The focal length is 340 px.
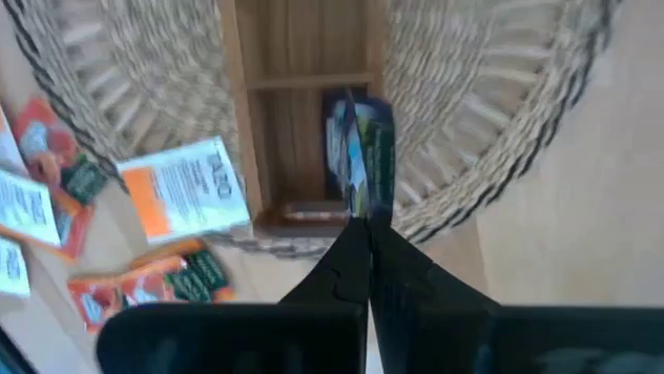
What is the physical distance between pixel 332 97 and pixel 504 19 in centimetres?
11.1

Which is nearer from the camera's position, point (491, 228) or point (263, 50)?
point (263, 50)

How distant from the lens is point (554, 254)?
0.26 metres

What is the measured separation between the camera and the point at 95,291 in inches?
12.07

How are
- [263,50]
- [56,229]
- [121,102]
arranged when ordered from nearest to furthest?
[263,50], [121,102], [56,229]

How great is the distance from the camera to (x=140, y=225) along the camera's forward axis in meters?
0.28

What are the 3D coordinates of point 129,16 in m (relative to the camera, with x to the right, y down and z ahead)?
(-0.131, -0.111, 0.218)

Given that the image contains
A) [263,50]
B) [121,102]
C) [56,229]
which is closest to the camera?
[263,50]

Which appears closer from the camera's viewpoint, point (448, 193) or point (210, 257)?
point (448, 193)

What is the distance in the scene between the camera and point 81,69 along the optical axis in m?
0.23

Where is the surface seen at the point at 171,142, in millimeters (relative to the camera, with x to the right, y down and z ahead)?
(-117, -33, 247)

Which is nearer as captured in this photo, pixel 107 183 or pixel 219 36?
pixel 219 36

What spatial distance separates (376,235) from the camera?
3.62 inches

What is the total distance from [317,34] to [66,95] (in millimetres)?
185

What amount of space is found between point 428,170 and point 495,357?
0.690ft

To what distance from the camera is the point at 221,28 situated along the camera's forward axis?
21.6cm

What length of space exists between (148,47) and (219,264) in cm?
17.2

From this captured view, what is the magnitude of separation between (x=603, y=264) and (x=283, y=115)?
261 millimetres

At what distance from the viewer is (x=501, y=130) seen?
22.4cm

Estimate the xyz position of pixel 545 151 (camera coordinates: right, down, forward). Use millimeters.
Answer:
(144, -24, 228)

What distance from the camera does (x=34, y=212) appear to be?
0.880 ft

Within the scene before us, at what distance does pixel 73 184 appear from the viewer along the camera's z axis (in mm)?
268

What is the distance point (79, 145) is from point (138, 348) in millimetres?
280
